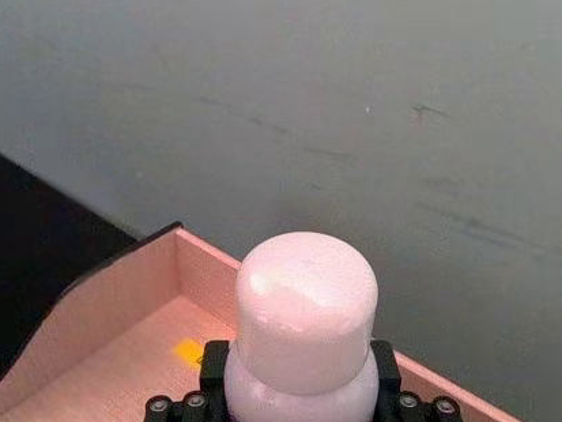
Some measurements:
What's the z-distance of the round white cap near (304,302) from the camera? I need it in mm. Reply in plain English.
Answer:
118 mm, roughly.
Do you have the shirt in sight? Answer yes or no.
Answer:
No
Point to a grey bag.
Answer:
No grey bag in view, so I can't say.
